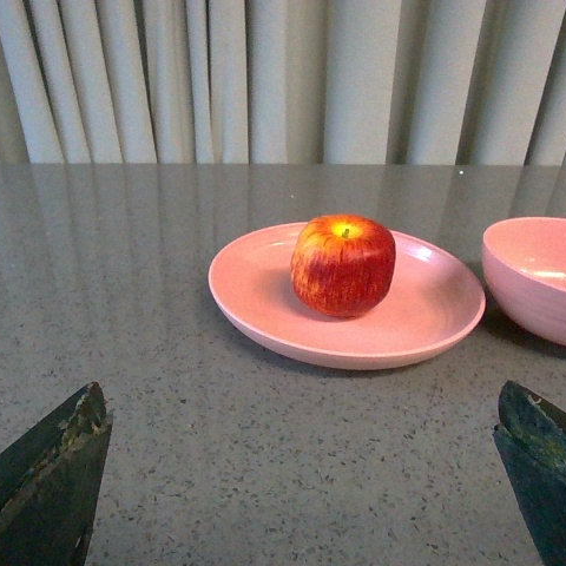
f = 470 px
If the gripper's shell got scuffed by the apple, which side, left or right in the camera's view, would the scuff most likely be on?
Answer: Right
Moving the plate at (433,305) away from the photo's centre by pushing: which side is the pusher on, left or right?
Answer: Left
